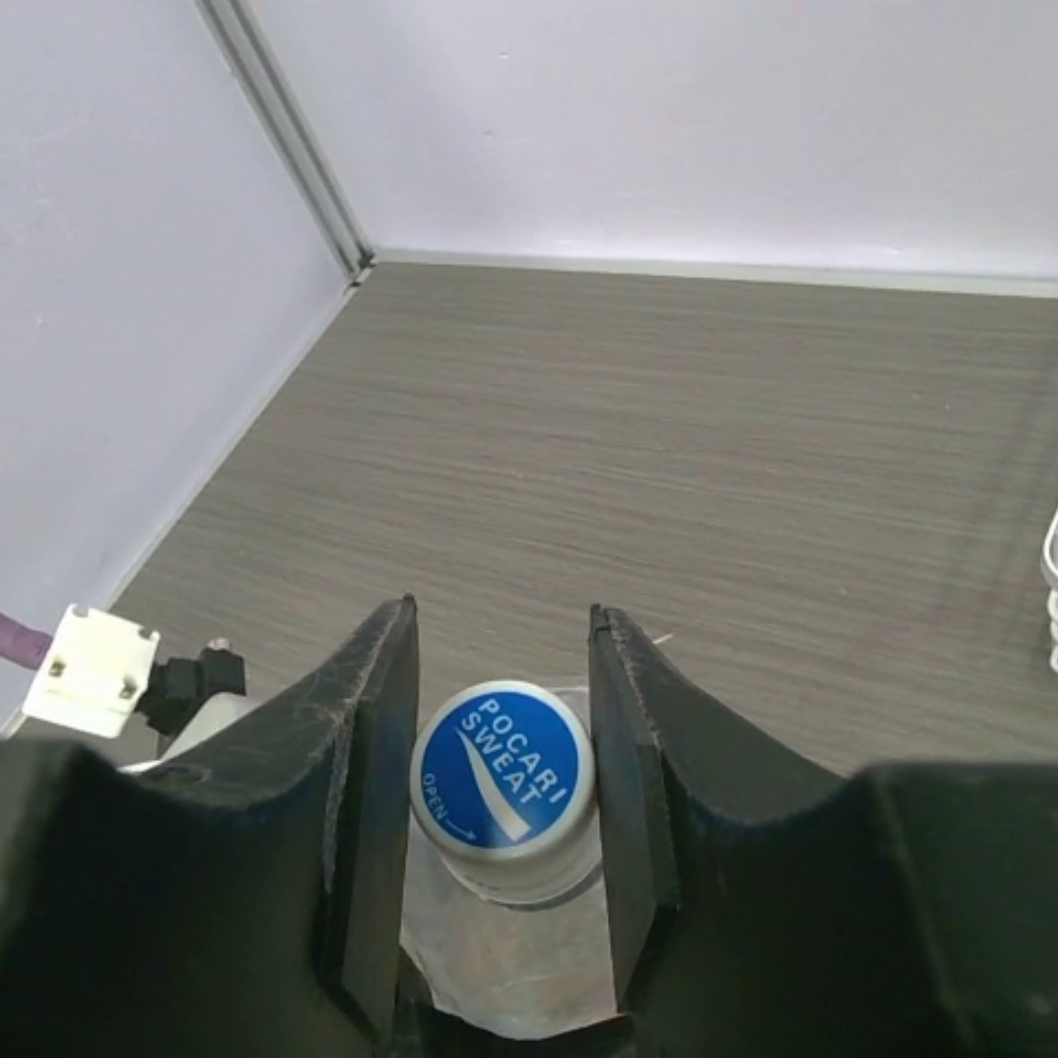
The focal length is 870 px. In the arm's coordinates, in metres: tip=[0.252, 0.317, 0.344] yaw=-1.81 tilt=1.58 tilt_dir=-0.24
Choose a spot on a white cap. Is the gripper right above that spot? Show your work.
White cap: at (503, 759)
Where the gripper would land: (748, 1017)
Offset right in the image ≈ 0.001 m
Offset up in the image ≈ -0.026 m, after correcting for the viewing angle (in raw pixels, the point is above the landing spot)
Image right, in the arm's axes = (cos(yaw), sin(yaw)) = (cos(-1.81), sin(-1.81)) = (-0.237, -0.972)
Image up, in the arm's axes = (-sin(yaw), cos(yaw)) = (0.972, -0.237)
Move = offset right * image right + offset up * image up = 0.001 * (-0.237, -0.972) + (-0.026) * (0.972, -0.237) = (-0.026, 0.005) m
New position = tip + move = (0.252, 0.317) + (-0.026, 0.005) = (0.226, 0.322) m
Distance to move = sqrt((-0.026)^2 + 0.005^2) = 0.026 m
Lined up (within 0.02 m)? 0.026 >= 0.02, so no
